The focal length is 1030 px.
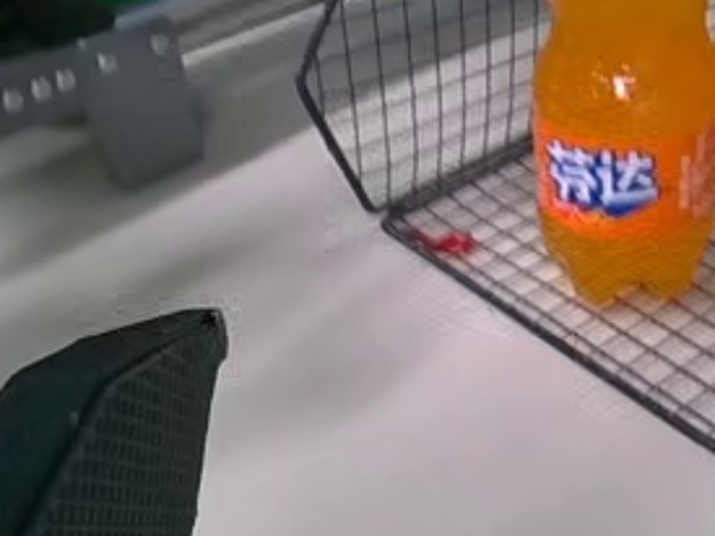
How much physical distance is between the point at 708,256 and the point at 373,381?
0.132m

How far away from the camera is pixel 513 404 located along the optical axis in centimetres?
31.2

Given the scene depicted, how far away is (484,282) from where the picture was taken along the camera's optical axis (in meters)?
0.365

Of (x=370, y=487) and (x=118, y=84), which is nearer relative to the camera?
(x=370, y=487)

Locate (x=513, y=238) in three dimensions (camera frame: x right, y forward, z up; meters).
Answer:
(0.059, 0.384, 0.011)

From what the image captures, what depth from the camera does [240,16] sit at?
0.449 m

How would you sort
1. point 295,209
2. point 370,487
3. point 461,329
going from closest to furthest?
point 370,487
point 461,329
point 295,209

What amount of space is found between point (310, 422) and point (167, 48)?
189 mm

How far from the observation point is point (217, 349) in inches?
3.85

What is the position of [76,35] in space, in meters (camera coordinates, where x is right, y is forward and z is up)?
(-0.069, 0.264, 0.057)

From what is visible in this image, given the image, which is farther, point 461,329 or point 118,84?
point 118,84

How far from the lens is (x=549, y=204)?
33.3 cm

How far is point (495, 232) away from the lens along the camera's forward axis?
1.272ft

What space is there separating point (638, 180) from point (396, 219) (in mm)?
118

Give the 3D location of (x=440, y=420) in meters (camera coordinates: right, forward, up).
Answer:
(0.026, 0.311, -0.046)

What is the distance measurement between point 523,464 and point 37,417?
0.234 metres

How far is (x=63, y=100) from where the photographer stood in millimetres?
412

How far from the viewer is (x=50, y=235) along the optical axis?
42.6 centimetres

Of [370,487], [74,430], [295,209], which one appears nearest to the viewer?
[74,430]

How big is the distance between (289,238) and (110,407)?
329 mm

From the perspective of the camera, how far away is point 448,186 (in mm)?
415

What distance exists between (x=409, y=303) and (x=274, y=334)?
0.156 ft

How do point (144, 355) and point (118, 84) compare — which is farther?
point (118, 84)
